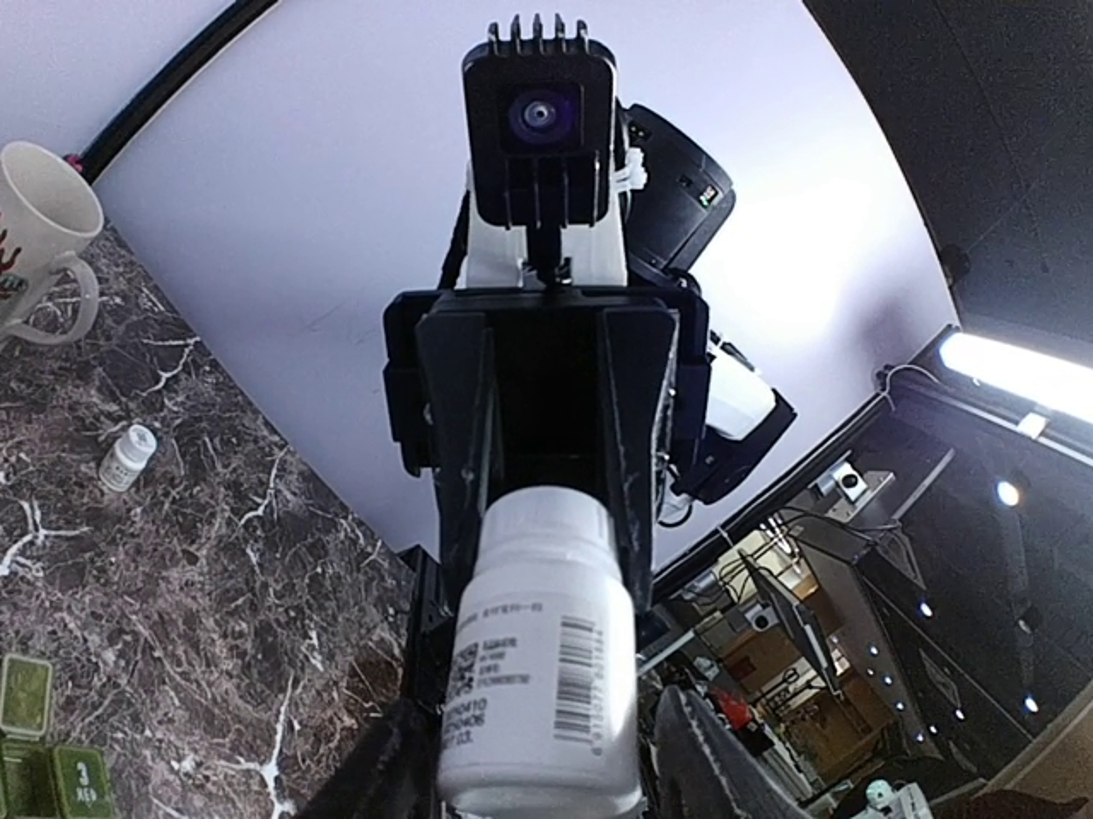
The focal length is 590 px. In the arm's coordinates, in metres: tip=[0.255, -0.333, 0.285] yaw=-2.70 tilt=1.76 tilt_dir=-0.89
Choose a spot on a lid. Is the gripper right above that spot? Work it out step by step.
Lid: pixel (81, 777)
Spot straight below the gripper: (545, 722)
Gap right in the picture ≈ -0.040 m
Gap up in the picture ≈ 0.074 m (measured parallel to the ground, though from here the point appears below the landing spot)
Picture right, in the arm's axes = (cos(yaw), sin(yaw)) = (cos(-2.70), sin(-2.70)) = (-0.904, -0.427)
Picture up, in the arm's axes = (-sin(yaw), cos(yaw)) = (0.427, -0.904)
Move = gap right × picture right + gap up × picture up = -0.040 × (-0.904, -0.427) + 0.074 × (0.427, -0.904) = (0.068, -0.050) m
Target = tip + move = (0.255, -0.333) + (0.068, -0.050) = (0.323, -0.383) m
Distance to move = √(0.068² + (-0.050)²) = 0.084 m
Lined up (within 0.02 m)? 0.084 ≥ 0.02, so no
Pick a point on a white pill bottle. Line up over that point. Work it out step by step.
White pill bottle: pixel (540, 712)
Spot straight below the gripper: (545, 722)
Gap right in the picture ≈ -0.010 m
Gap up in the picture ≈ -0.013 m
Picture right, in the arm's axes = (cos(yaw), sin(yaw)) = (cos(-2.70), sin(-2.70)) = (-0.904, -0.427)
Picture up, in the arm's axes = (-sin(yaw), cos(yaw)) = (0.427, -0.904)
Move = gap right × picture right + gap up × picture up = -0.010 × (-0.904, -0.427) + (-0.013) × (0.427, -0.904) = (0.003, 0.016) m
Target = tip + move = (0.255, -0.333) + (0.003, 0.016) = (0.258, -0.317) m
Distance to move = √(0.003² + 0.016²) = 0.016 m
Lined up before moving (within 0.02 m)? 0.016 < 0.02, so yes
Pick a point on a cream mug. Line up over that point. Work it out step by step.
Cream mug: pixel (52, 238)
Spot straight below the gripper: (545, 722)
Gap right in the picture ≈ -0.295 m
Gap up in the picture ≈ 0.181 m
Picture right, in the arm's axes = (cos(yaw), sin(yaw)) = (cos(-2.70), sin(-2.70)) = (-0.904, -0.427)
Picture up, in the arm's axes = (-sin(yaw), cos(yaw)) = (0.427, -0.904)
Move = gap right × picture right + gap up × picture up = -0.295 × (-0.904, -0.427) + 0.181 × (0.427, -0.904) = (0.344, -0.038) m
Target = tip + move = (0.255, -0.333) + (0.344, -0.038) = (0.599, -0.371) m
Distance to move = √(0.344² + (-0.038)²) = 0.346 m
Lined up before moving (within 0.02 m)? 0.346 ≥ 0.02, so no
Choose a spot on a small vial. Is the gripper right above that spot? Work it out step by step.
Small vial: pixel (127, 459)
Spot straight below the gripper: (545, 722)
Gap right in the picture ≈ -0.183 m
Gap up in the picture ≈ 0.260 m
Picture right, in the arm's axes = (cos(yaw), sin(yaw)) = (cos(-2.70), sin(-2.70)) = (-0.904, -0.427)
Picture up, in the arm's axes = (-sin(yaw), cos(yaw)) = (0.427, -0.904)
Move = gap right × picture right + gap up × picture up = -0.183 × (-0.904, -0.427) + 0.260 × (0.427, -0.904) = (0.276, -0.157) m
Target = tip + move = (0.255, -0.333) + (0.276, -0.157) = (0.531, -0.490) m
Distance to move = √(0.276² + (-0.157)²) = 0.318 m
Lined up (within 0.02 m)? 0.318 ≥ 0.02, so no
